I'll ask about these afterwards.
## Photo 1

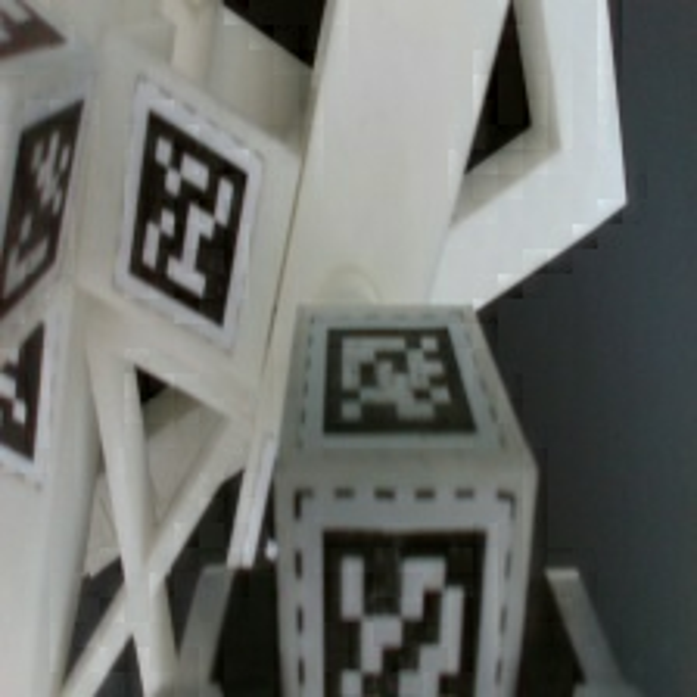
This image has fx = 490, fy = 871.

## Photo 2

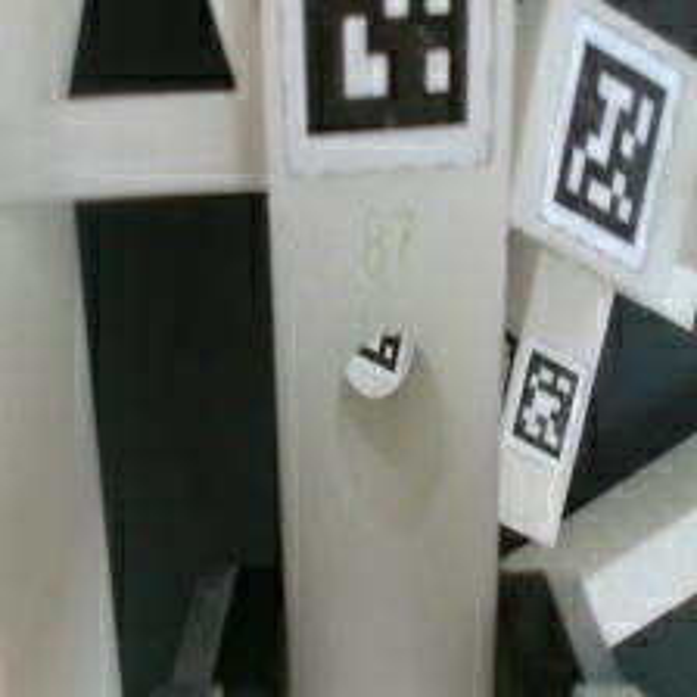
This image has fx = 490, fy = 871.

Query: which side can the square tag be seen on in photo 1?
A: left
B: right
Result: A
